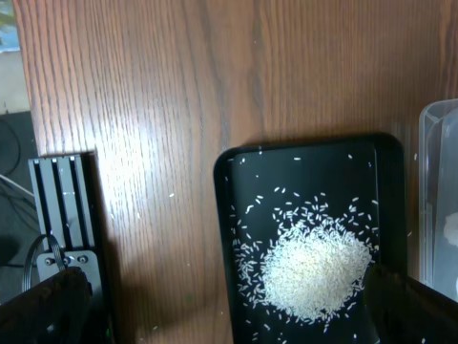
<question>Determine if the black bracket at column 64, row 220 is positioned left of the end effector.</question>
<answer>yep</answer>
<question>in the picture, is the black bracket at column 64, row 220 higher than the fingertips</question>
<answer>yep</answer>
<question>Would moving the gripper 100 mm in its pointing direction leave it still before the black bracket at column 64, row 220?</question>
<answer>yep</answer>
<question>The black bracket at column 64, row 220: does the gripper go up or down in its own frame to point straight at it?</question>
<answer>down</answer>
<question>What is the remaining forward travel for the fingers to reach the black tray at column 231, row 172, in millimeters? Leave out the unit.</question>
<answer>236</answer>
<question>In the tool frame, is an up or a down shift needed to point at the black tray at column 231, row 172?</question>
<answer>down</answer>
